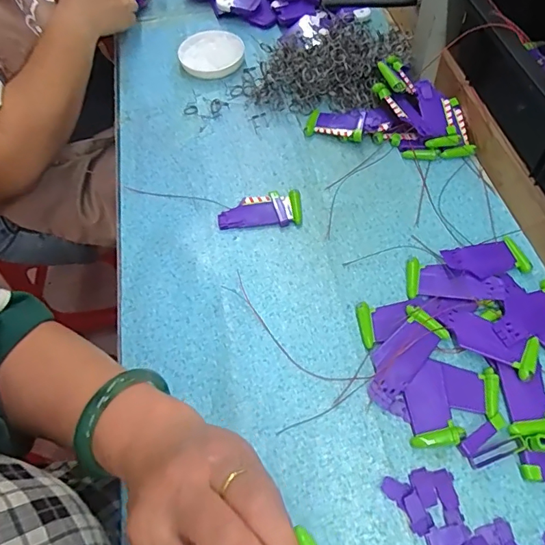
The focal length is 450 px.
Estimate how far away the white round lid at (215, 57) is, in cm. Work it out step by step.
Edges: (177, 54), (244, 54)
True span ≈ 9.7 cm
Apparent span = 244 - 177 = 67 px
Distance = focal length × true span / apparent span = 450 × 9.7 / 67 = 65.1 cm
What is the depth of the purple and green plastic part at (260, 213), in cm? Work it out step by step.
Edges: (218, 215), (301, 208)
True span ≈ 9.3 cm
Apparent span = √((301 - 218)² + (215 - 208)²) = 83 px
Distance = focal length × true span / apparent span = 450 × 9.3 / 83 = 50.4 cm
